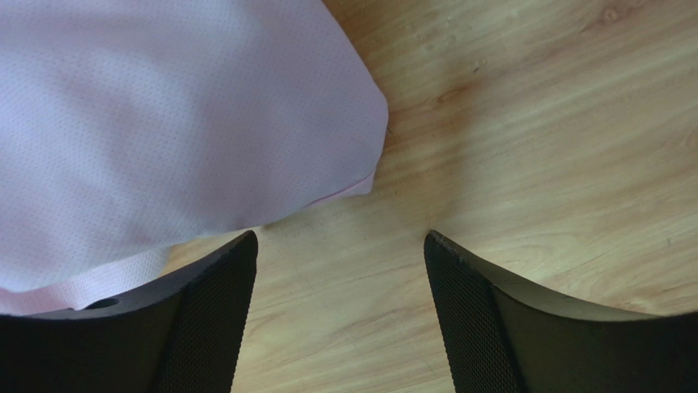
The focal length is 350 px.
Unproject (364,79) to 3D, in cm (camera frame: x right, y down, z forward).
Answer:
(0.6, -3.8, 11.6)

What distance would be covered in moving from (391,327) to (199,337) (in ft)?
0.38

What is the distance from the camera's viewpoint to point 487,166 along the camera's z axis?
0.14 m

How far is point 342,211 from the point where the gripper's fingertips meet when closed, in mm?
10

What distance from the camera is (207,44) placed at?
9.8cm

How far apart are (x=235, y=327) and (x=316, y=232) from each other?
5.4cm

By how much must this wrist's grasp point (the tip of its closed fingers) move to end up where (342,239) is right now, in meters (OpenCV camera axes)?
(0.000, 0.003, 0.009)

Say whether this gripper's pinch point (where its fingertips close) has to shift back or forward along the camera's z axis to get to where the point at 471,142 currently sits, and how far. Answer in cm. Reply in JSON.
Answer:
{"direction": "back", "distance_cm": 1.9}

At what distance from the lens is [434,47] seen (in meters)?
0.12

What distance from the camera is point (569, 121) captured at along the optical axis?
0.406 ft

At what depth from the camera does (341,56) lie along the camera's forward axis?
0.11m

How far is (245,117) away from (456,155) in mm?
78

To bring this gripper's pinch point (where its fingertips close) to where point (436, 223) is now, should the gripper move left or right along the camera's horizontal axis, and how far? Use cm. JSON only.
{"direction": "right", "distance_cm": 3.9}

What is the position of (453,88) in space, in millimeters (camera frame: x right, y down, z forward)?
(38, -37, 123)

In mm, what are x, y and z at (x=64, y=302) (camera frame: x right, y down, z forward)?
(-129, 50, 161)

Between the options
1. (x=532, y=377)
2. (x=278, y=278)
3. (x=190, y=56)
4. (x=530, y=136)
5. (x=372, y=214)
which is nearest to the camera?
(x=532, y=377)

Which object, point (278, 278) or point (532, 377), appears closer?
point (532, 377)

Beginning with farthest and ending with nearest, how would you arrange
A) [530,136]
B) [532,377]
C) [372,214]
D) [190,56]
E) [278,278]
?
[278,278]
[372,214]
[530,136]
[190,56]
[532,377]

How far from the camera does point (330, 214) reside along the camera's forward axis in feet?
0.50

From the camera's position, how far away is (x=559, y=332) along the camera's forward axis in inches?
2.25

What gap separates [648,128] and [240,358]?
0.735ft

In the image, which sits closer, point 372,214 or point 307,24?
point 307,24

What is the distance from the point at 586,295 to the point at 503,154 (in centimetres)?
8.4

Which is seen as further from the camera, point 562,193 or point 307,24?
point 562,193

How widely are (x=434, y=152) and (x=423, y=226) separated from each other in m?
0.03

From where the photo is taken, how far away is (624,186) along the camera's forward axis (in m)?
0.13

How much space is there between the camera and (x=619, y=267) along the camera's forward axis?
5.92 inches
